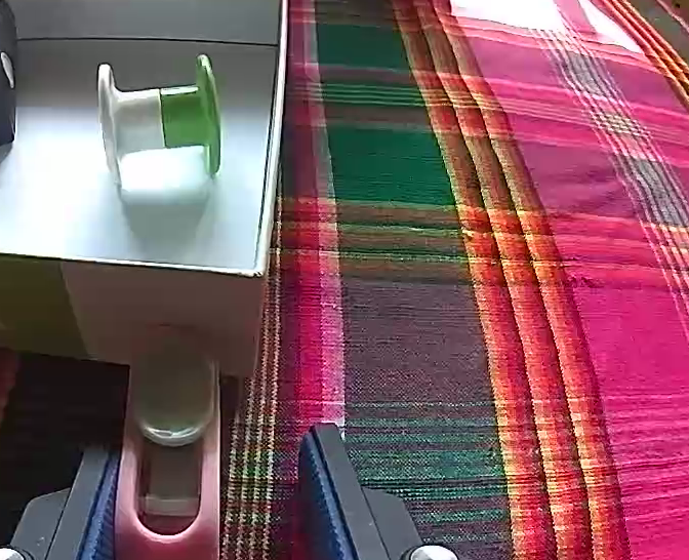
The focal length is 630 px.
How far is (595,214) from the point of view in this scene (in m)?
0.197

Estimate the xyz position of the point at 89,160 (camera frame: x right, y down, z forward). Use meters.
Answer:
(-0.075, -0.036, 0.176)

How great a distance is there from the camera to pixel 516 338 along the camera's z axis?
0.524ft

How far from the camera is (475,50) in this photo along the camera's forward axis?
257mm

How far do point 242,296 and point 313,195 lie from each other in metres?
0.073

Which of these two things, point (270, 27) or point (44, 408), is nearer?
point (44, 408)

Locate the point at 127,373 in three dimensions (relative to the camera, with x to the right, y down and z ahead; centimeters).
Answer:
(-4.8, 2.1, 13.5)

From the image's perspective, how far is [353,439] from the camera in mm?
135

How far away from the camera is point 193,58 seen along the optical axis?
0.217m

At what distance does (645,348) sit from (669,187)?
0.277 feet

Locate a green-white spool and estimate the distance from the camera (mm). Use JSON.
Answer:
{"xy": [174, 119], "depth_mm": 161}

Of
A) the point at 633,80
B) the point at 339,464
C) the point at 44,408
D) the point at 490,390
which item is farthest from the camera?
the point at 633,80

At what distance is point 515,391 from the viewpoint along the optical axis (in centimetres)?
14.9

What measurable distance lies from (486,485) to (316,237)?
0.079m

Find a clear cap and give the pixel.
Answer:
[176, 408]

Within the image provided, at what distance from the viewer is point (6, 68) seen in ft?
0.576

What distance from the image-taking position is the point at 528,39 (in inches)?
10.82

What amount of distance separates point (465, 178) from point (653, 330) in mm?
75

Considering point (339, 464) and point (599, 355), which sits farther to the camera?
point (599, 355)
